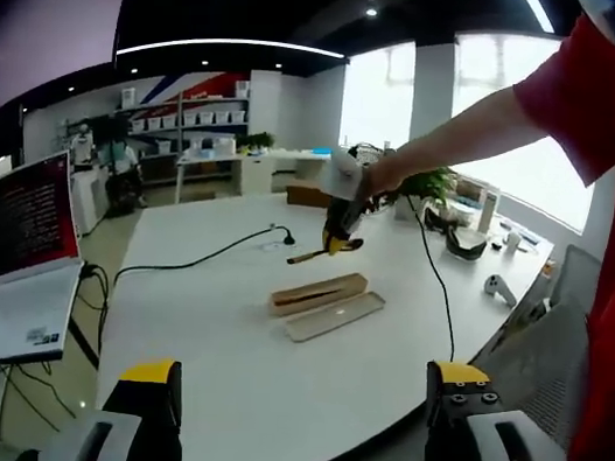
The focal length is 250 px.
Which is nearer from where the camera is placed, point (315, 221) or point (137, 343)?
point (137, 343)

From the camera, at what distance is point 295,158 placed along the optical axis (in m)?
3.605

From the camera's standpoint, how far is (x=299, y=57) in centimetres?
484.8

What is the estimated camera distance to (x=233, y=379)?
1.075ft

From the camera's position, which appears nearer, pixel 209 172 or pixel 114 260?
pixel 114 260

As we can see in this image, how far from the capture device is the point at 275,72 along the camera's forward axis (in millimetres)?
5286

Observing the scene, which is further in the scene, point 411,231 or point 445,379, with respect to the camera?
point 411,231

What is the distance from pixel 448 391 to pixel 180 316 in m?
0.504

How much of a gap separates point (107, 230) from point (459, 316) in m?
3.907

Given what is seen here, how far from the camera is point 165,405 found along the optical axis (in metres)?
0.060

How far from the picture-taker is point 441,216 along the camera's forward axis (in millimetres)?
1073

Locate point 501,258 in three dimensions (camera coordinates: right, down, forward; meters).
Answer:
(0.832, 0.101, 0.819)

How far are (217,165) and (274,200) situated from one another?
4503 mm

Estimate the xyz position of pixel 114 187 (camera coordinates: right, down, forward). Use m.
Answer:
(-3.322, -0.827, 3.279)

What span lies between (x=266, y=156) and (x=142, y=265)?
275.8 centimetres

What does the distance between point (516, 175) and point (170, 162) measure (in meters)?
6.276

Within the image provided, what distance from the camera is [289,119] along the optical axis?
591.2cm

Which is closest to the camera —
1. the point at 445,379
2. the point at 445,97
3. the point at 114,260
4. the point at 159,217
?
the point at 445,379

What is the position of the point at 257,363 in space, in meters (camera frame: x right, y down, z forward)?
(-0.086, 0.220, 0.364)

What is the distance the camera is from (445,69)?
87.67 inches

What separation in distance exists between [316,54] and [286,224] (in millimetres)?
5331

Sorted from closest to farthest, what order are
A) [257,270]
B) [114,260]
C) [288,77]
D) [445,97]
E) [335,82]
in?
1. [257,270]
2. [114,260]
3. [445,97]
4. [335,82]
5. [288,77]

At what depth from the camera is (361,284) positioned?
22.47 inches
